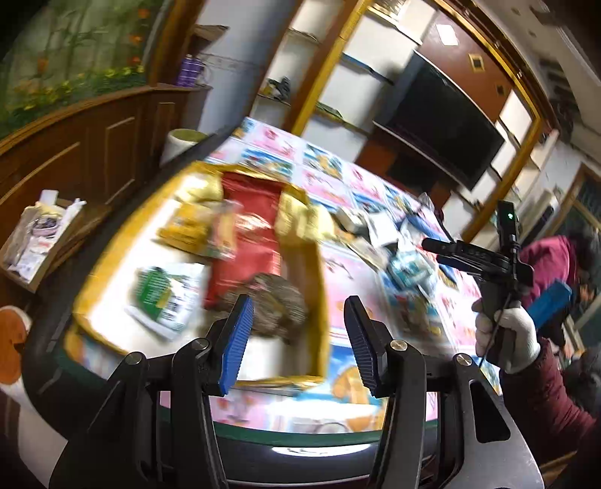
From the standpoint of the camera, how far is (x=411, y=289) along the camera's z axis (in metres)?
0.354

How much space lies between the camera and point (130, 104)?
740 mm

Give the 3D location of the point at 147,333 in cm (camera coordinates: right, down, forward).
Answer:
(-11.7, 6.7, 14.3)

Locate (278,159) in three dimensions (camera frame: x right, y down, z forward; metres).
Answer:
(-0.047, -0.209, 0.530)

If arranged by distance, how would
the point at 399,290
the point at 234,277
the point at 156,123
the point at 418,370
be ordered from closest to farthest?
1. the point at 418,370
2. the point at 234,277
3. the point at 399,290
4. the point at 156,123

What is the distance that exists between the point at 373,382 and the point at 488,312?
252 mm

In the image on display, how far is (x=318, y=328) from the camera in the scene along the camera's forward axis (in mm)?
172

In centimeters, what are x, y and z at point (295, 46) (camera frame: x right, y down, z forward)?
(-1.9, -134.7, 113.9)

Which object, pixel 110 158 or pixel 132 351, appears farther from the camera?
pixel 110 158

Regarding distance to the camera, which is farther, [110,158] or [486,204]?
[486,204]

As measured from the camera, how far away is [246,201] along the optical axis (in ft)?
0.823

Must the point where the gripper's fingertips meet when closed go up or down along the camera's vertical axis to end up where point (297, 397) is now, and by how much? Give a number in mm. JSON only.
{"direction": "down", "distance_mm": 88}

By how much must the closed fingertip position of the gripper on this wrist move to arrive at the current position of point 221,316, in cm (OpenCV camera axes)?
(-6.5, 2.5, 5.5)

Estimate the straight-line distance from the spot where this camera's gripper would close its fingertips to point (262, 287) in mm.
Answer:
54

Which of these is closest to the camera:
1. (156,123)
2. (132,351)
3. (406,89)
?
(132,351)

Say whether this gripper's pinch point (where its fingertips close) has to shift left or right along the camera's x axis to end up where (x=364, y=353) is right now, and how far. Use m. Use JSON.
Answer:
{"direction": "right", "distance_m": 0.026}

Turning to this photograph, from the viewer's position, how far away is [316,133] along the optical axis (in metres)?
1.571

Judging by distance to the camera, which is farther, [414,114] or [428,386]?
[414,114]

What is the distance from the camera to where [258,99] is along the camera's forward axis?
1313 mm

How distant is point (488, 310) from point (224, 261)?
30.9cm

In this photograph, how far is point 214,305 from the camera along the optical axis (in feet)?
0.601

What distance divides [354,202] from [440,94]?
4.931 ft

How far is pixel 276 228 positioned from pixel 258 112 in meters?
1.496

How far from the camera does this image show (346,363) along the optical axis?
20.4cm

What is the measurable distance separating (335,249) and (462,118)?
72.75 inches

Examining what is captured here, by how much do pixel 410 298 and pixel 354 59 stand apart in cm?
161.5

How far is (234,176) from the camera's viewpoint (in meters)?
0.270
